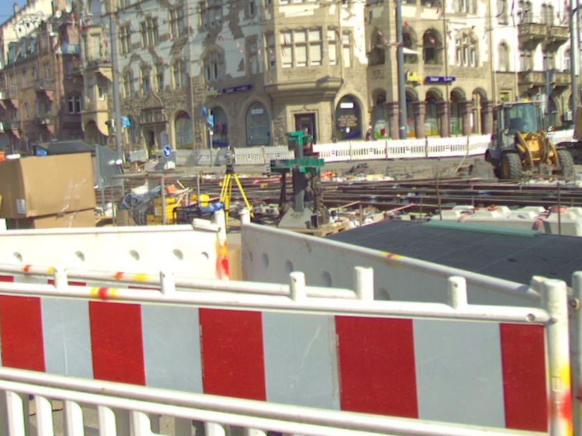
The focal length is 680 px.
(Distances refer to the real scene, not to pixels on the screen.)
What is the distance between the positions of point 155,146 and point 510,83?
91.6ft

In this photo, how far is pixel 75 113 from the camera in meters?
65.8

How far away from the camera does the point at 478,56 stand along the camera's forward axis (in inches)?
1892

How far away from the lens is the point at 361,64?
42.9 m

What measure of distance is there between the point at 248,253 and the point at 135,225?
17.5 ft

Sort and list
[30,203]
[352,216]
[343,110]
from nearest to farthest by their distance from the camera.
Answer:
[30,203] < [352,216] < [343,110]

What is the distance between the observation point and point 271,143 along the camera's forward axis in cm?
4224

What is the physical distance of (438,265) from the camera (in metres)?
4.89

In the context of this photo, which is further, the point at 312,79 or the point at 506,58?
the point at 506,58

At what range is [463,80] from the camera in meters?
47.0

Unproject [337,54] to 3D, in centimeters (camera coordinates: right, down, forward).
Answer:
(268, -937, 4022)

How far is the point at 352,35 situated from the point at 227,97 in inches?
355

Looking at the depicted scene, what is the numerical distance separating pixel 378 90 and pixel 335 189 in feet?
76.8

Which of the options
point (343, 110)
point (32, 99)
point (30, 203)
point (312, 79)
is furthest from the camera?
point (32, 99)

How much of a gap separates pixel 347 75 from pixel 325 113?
302 centimetres

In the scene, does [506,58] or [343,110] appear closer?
[343,110]

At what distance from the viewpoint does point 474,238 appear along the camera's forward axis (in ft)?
19.5

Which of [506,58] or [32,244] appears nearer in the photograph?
[32,244]

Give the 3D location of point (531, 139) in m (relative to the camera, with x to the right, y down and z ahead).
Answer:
(8.27, -2.71, 24.97)

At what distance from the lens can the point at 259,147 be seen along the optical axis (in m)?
44.3

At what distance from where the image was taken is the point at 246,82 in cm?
4343

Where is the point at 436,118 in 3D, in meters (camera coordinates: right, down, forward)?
(10.02, -6.89, 49.09)

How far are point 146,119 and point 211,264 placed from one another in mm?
46613
